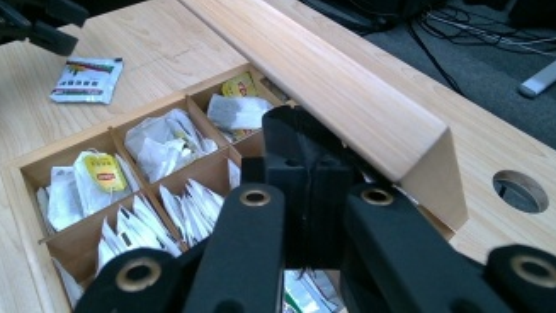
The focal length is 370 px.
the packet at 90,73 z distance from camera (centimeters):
44.2
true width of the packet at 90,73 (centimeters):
6.5
